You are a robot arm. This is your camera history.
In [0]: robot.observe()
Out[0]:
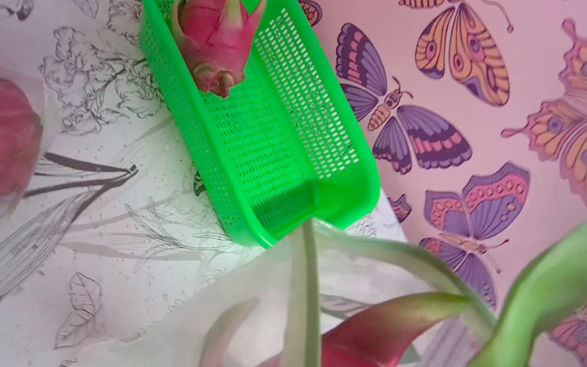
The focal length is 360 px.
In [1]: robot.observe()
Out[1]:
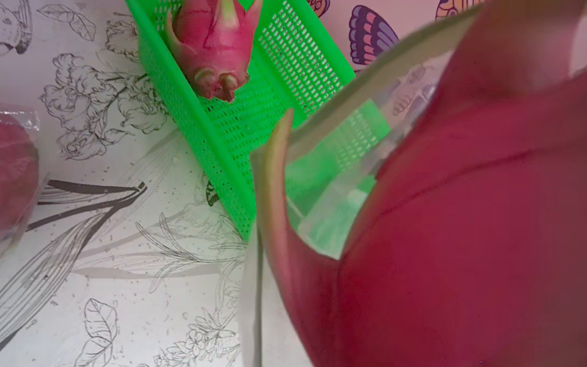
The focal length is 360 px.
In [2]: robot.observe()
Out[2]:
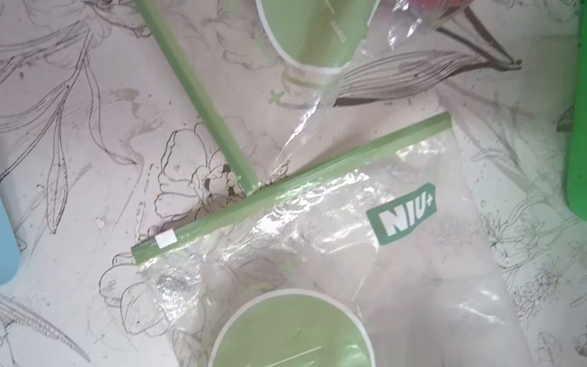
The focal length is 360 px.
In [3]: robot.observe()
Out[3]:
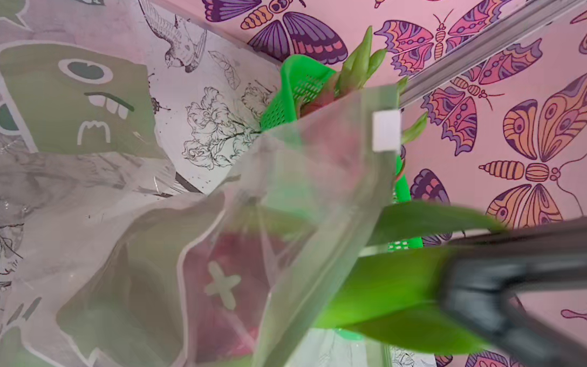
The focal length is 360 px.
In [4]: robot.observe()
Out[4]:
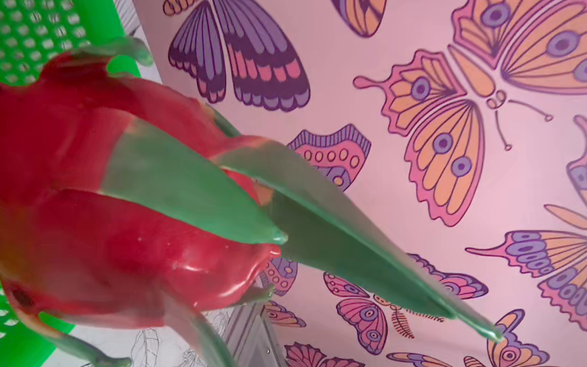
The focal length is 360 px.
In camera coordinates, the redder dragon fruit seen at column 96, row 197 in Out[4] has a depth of 10 centimetres.
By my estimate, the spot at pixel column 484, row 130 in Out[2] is 39 centimetres from the camera.
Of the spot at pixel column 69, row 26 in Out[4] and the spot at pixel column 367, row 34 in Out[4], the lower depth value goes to the spot at pixel column 69, row 26 in Out[4].
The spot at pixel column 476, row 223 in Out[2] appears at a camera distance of 38 centimetres.
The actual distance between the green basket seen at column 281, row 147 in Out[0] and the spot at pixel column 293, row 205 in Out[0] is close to 9 centimetres.
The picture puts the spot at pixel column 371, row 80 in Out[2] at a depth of 34 centimetres.
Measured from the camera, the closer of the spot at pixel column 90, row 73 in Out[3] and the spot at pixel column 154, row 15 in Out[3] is the spot at pixel column 90, row 73 in Out[3].
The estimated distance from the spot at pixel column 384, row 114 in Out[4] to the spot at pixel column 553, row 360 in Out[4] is 39 centimetres.
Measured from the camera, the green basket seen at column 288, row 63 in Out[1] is 57 centimetres away.
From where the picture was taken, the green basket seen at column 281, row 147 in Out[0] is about 58 centimetres away.
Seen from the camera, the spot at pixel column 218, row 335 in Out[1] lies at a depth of 37 centimetres.
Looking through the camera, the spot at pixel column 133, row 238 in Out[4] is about 10 centimetres away.
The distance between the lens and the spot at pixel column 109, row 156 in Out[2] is 25 centimetres.
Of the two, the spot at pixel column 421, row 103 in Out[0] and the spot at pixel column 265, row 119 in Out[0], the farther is the spot at pixel column 421, row 103 in Out[0].
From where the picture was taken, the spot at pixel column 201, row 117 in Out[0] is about 37 centimetres away.
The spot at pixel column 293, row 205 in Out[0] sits 55 centimetres from the camera.
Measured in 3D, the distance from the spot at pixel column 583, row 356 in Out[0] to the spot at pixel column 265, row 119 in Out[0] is 63 centimetres.
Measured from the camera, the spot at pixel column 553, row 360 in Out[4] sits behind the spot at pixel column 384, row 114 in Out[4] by 10 centimetres.
